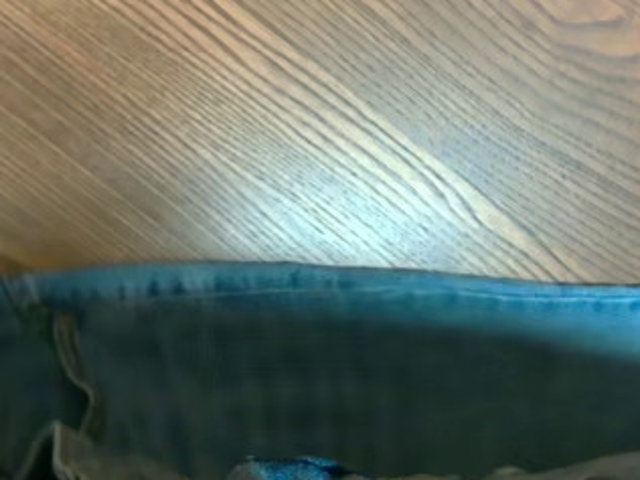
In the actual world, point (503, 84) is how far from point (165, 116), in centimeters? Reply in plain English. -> The actual distance between point (503, 84) and point (165, 116) is close to 18.2 cm.
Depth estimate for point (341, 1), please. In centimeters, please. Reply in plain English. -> Point (341, 1) appears at a camera distance of 35.3 cm.
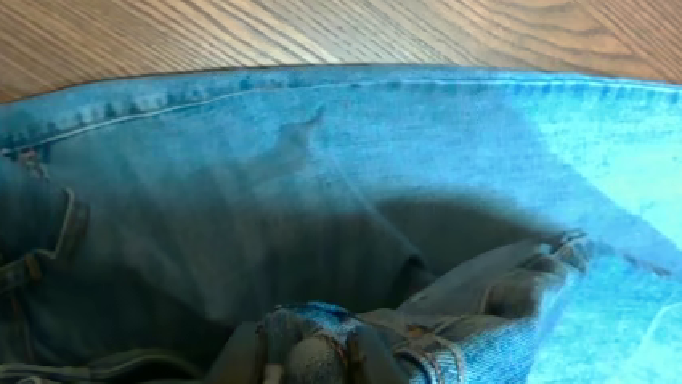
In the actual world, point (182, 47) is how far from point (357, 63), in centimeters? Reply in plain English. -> The actual distance between point (182, 47) and point (357, 63) is close to 10.4 cm.
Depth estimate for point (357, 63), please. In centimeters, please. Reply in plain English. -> Point (357, 63) appears at a camera distance of 31.7 cm.
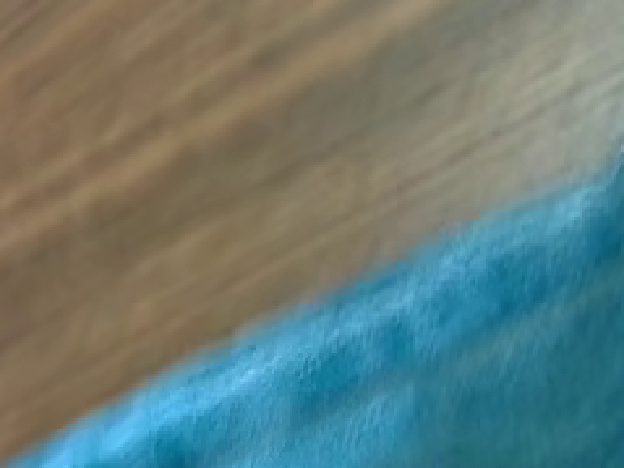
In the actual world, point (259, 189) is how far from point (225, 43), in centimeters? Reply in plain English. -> The actual distance between point (259, 189) and point (225, 43) is close to 2.0 cm.
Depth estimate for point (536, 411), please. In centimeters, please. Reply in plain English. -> Point (536, 411) appears at a camera distance of 9.9 cm.
